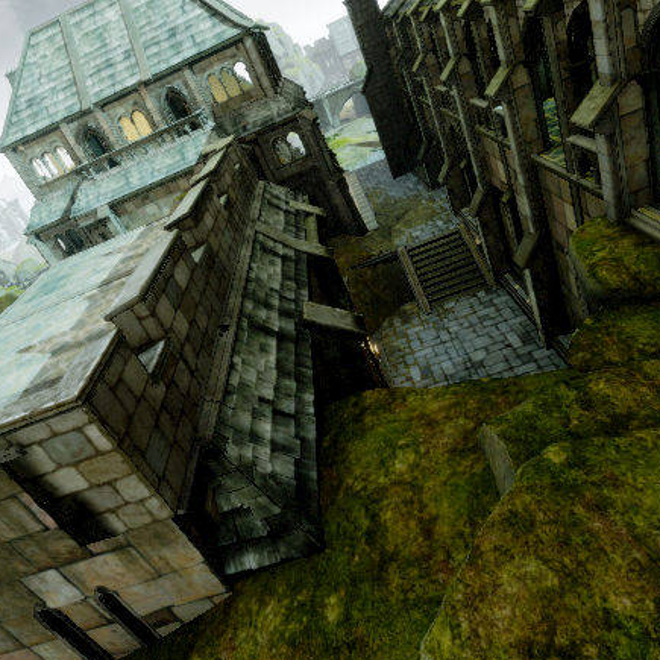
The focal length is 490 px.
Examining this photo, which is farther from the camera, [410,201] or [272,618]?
[410,201]

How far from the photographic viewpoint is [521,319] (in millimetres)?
24257

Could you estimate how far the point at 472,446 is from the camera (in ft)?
22.1

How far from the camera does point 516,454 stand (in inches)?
211

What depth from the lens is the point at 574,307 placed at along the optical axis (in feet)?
64.9

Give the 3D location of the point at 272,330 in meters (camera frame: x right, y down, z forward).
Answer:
(-1.24, -0.06, 10.27)

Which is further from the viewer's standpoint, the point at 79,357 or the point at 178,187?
the point at 178,187

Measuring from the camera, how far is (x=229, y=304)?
1018 cm

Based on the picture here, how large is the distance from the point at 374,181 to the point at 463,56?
22102mm

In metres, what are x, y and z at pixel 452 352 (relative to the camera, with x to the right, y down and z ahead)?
(5.91, 0.93, 24.21)

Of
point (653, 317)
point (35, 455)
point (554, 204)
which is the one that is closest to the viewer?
point (35, 455)

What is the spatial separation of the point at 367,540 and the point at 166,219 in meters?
15.3

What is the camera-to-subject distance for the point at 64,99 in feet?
97.9

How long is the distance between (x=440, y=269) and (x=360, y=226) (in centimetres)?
705

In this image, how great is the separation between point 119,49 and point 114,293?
2472 cm

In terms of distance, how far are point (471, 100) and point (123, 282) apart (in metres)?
17.0

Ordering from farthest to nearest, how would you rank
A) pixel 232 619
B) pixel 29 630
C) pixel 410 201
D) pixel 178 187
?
pixel 410 201
pixel 178 187
pixel 29 630
pixel 232 619

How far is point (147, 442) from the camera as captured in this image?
5.90 metres

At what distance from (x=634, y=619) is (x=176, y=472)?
4819 millimetres

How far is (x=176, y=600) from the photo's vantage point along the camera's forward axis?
22.6ft

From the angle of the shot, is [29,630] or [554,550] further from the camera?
[29,630]

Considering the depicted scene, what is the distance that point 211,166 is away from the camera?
13.4 meters

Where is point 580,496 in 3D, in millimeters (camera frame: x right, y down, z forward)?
(2120, 1383, 4444)
